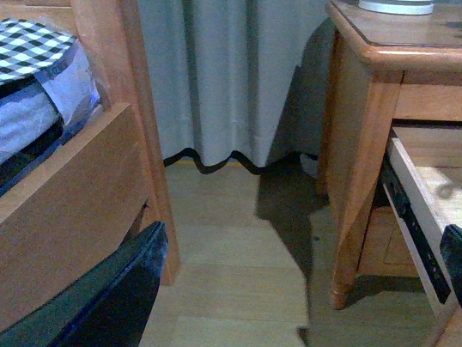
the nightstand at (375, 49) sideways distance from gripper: Right: 11 cm
